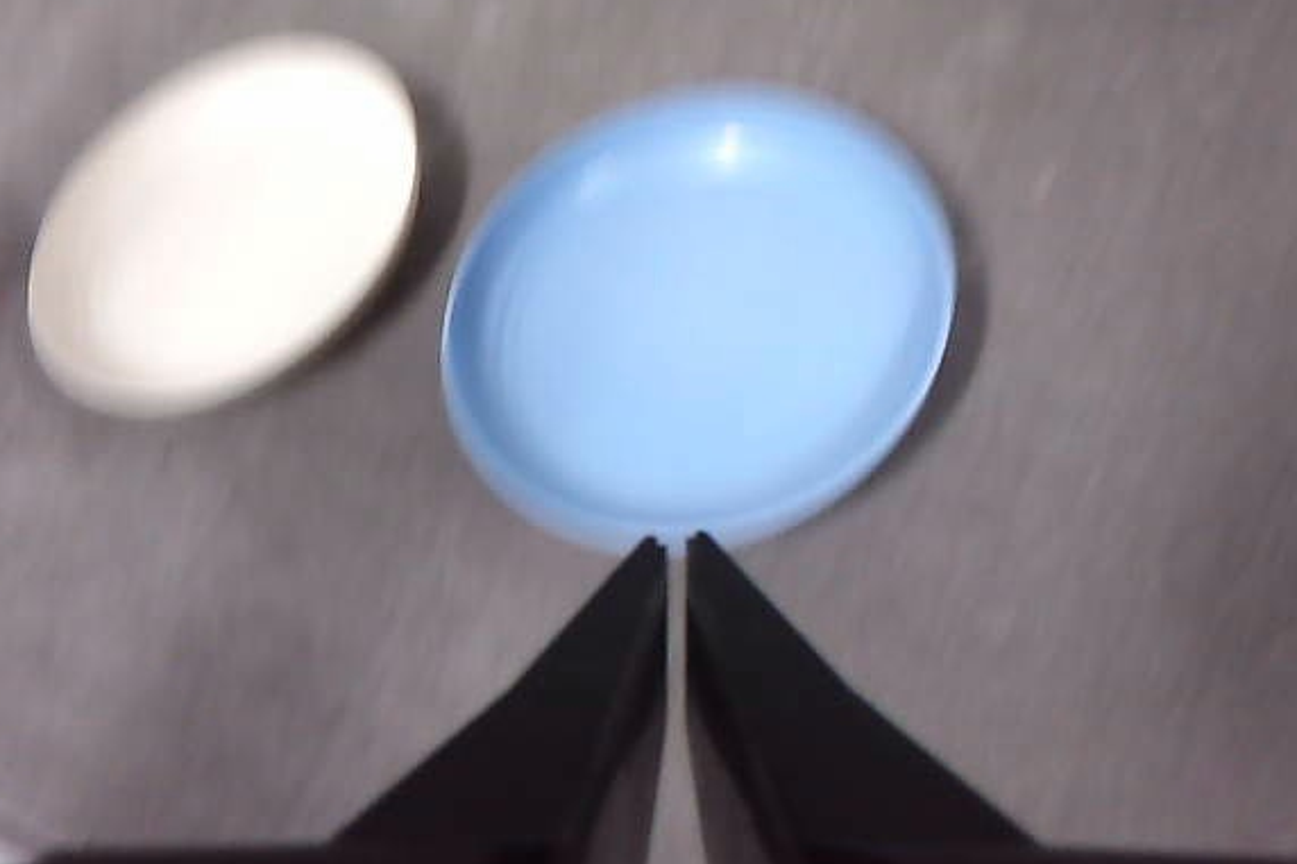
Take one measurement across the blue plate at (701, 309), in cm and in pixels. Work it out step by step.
Real size: about 19.5 cm
Edge pixels: (443, 336), (956, 299)
Size in pixels = sqrt((956 - 443)^2 + (336 - 299)^2) = 514 px
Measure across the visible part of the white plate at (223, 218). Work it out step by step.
Real size: about 20.0 cm
Edge pixels: (36, 352), (412, 102)
Size in pixels = sqrt((412 - 36)^2 + (352 - 102)^2) = 452 px
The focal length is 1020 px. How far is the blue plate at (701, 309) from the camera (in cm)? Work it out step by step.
Distance = focal length * real size / size in pixels = 1020 * 19.5 / 514 = 38.7 cm
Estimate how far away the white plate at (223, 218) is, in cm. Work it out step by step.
Distance = focal length * real size / size in pixels = 1020 * 20.0 / 452 = 45.1 cm
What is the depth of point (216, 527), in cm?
42.3
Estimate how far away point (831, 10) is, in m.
0.469
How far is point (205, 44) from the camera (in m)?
0.577
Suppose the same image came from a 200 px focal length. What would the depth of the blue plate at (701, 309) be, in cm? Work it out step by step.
Distance = focal length * real size / size in pixels = 200 * 19.5 / 514 = 7.6 cm
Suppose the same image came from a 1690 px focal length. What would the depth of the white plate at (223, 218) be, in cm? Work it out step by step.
Distance = focal length * real size / size in pixels = 1690 * 20.0 / 452 = 74.8 cm
